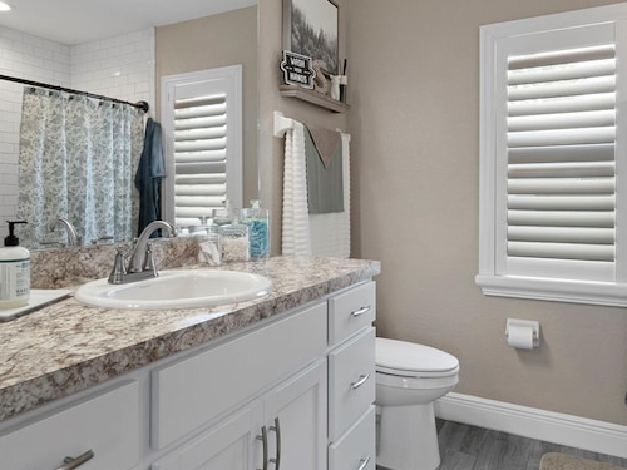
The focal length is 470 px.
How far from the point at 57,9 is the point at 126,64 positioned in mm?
236

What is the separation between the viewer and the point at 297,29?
2.28m

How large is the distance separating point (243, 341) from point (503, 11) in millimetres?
2203

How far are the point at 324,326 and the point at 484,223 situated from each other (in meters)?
1.36

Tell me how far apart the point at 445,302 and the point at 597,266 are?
0.75m

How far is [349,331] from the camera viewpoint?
1.59 metres

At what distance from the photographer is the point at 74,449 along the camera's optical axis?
2.34ft

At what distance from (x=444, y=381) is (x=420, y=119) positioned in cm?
140

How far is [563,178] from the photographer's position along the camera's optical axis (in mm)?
2240

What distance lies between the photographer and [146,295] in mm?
1366

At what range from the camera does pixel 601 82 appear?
2.16 meters

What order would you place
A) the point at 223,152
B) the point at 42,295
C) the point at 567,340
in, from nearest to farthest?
the point at 42,295
the point at 223,152
the point at 567,340

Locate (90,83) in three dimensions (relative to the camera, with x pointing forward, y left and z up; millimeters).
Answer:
(1380, 652, 445)

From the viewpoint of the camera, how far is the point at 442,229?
8.45ft

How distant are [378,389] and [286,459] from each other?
883mm

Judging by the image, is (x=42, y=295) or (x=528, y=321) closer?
(x=42, y=295)

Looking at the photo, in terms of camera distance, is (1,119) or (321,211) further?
(321,211)

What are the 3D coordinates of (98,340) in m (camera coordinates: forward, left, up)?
(0.82, 0.37, -0.18)

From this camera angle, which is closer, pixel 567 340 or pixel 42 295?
pixel 42 295

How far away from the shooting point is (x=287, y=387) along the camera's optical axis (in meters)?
1.25

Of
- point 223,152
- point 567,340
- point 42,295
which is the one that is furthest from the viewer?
point 567,340

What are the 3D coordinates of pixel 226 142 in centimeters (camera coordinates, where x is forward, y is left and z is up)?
(192, 36, 38)

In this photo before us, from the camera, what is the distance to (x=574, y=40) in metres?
2.20
